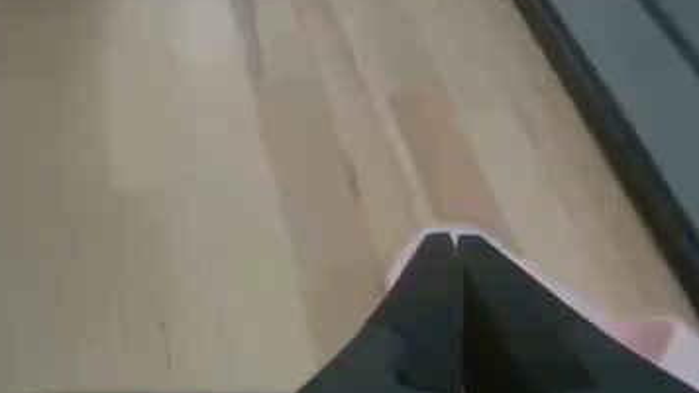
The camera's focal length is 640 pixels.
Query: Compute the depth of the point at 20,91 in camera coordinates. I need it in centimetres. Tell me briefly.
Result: Around 40.3 centimetres.
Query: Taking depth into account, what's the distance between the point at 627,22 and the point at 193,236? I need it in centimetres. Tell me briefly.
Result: Somewhere around 206.1 centimetres.
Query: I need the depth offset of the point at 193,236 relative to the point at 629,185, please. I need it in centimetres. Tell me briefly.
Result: Around -6.9 centimetres, I think.
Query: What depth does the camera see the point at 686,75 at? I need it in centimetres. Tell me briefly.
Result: Roughly 195.9 centimetres from the viewpoint.
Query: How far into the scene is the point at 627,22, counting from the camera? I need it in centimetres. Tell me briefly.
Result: Approximately 206.1 centimetres.
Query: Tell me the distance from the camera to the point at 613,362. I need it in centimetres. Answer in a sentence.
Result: I'd estimate 6.4 centimetres.
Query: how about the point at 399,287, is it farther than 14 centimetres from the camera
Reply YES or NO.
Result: NO
